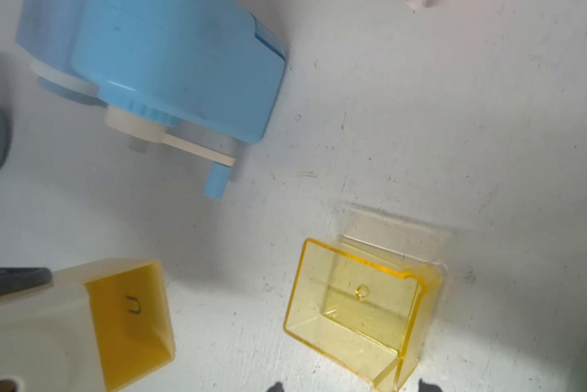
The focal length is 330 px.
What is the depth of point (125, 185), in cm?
25.4
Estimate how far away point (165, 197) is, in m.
0.234
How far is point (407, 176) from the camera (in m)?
0.163
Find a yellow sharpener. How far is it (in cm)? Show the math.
Pixel: (364, 299)
Endpoints: (290, 298), (425, 333)
Size in pixels = sqrt((425 - 290)^2 + (333 - 298)^2) = 139 px
Actual size ≈ 7.2 cm
Depth = focal length * actual size / size in pixels = 330 * 7.2 / 139 = 17.1 cm
